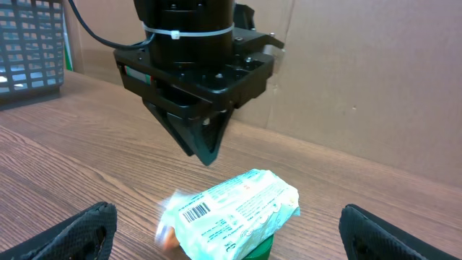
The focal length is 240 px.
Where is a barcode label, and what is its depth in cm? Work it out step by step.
Location: (201, 209)
Edge pixels: (186, 218), (207, 206)
Apparent size = √((207 − 186)² + (218 − 206)²) = 24 px
Physical size ≈ 2.1 cm
Depth = focal length × physical size ÷ apparent size = 240 × 2.1 ÷ 24 = 21.0 cm
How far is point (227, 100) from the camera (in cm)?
12.8
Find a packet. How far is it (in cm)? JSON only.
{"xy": [220, 220], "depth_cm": 19.7}
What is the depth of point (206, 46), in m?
0.135
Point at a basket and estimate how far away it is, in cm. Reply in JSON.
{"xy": [31, 17], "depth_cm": 52.7}
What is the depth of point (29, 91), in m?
0.573
